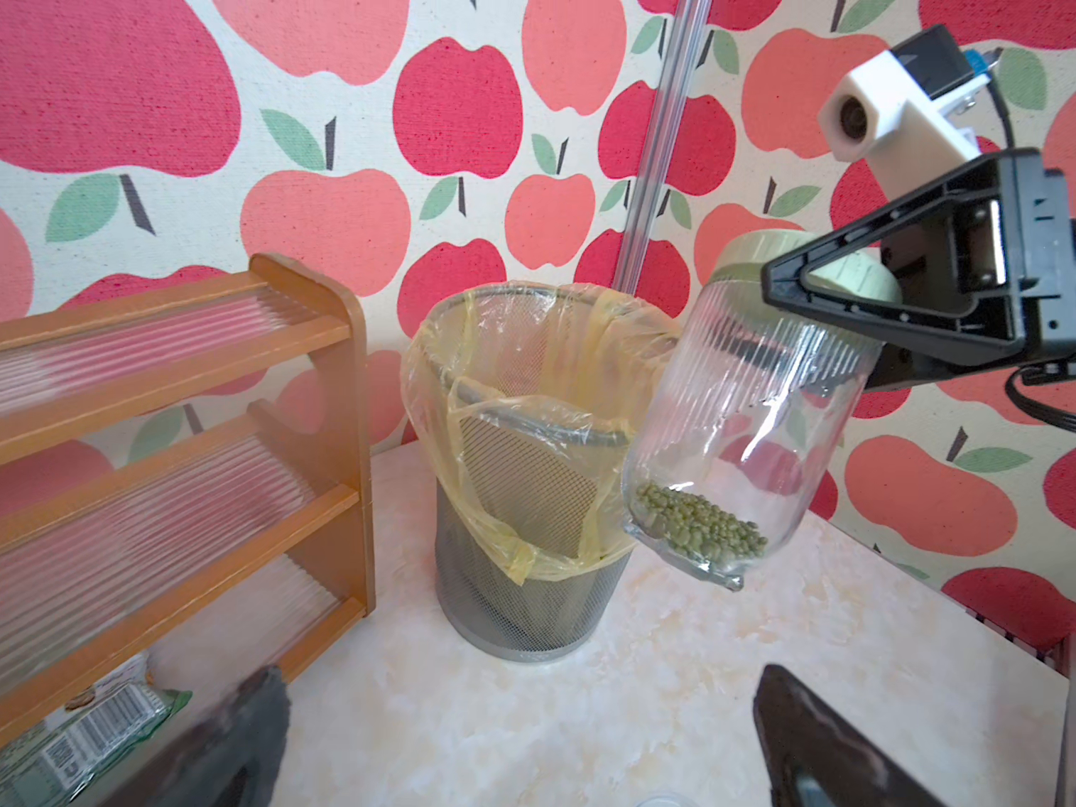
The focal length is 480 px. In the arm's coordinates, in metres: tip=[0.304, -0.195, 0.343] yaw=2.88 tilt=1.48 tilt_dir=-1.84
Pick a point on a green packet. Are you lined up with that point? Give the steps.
Green packet: pixel (72, 748)
Where the gripper would land if lowered straight down: below the image
Error right in the image ≈ -0.264 m
Error up in the image ≈ 0.104 m
Image right, in the arm's axes = (cos(yaw), sin(yaw)) = (cos(2.88), sin(2.88)) = (-0.966, 0.259)
Image up, in the arm's axes = (-sin(yaw), cos(yaw)) = (-0.259, -0.966)
Move = error right · image right + error up · image up = -0.264 · (-0.966, 0.259) + 0.104 · (-0.259, -0.966) = (0.228, -0.169) m
New position = tip + move = (0.304, -0.195) + (0.228, -0.169) = (0.532, -0.364) m
Distance to move = √(0.228² + (-0.169)²) = 0.284 m
Lined up (within 0.02 m)? 0.284 ≥ 0.02, so no
